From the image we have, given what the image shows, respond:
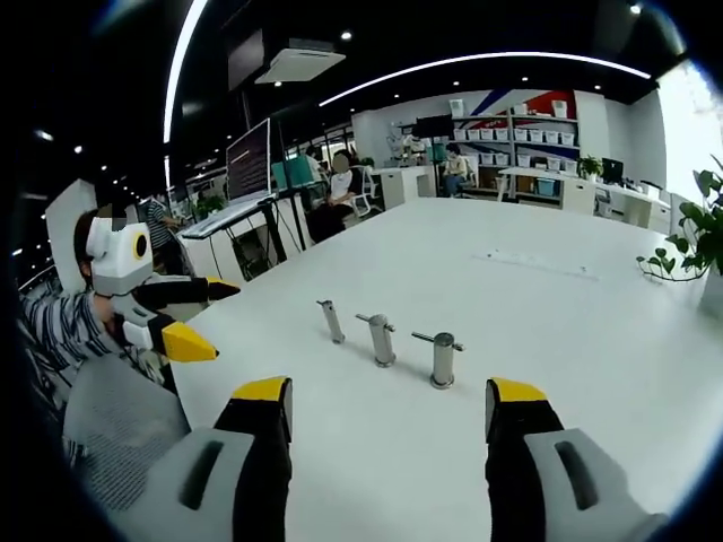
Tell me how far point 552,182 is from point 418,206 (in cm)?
413.9

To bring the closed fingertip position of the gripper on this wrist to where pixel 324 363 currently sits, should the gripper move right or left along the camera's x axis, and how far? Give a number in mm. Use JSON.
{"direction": "left", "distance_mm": 68}

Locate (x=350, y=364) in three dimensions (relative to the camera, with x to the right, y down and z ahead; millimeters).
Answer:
(-30, 107, 276)

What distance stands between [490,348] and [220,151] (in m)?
6.091

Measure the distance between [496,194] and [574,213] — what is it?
4.279 metres

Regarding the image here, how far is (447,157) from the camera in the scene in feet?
12.465

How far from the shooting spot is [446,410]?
0.199 m

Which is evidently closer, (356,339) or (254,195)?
(356,339)

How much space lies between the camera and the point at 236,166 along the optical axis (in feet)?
2.282

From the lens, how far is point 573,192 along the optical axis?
1.798 meters

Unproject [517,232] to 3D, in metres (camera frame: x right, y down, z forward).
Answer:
(0.399, -0.124, 0.580)

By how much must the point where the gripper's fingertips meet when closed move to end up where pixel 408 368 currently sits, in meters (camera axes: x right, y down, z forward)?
(0.033, 0.043, 0.131)

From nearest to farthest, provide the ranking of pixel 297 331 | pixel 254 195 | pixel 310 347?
pixel 310 347 < pixel 297 331 < pixel 254 195

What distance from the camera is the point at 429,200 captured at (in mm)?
1060

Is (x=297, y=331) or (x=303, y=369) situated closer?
(x=303, y=369)

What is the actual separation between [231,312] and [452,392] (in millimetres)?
430

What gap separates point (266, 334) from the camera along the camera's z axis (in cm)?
34.6

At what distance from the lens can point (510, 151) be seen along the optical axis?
398.1cm

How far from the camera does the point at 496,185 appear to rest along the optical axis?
4424 millimetres

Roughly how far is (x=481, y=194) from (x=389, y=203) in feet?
7.367

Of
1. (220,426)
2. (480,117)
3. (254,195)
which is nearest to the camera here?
(220,426)

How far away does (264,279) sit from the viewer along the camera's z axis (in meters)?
0.537

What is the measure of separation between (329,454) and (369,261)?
0.414 m

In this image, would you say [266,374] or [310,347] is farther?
[310,347]

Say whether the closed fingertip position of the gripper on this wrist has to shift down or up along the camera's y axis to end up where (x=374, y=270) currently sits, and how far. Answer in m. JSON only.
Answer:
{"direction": "up", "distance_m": 0.074}

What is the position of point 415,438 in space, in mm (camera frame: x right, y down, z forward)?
(36, 147, 178)

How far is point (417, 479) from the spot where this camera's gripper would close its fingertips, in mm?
110
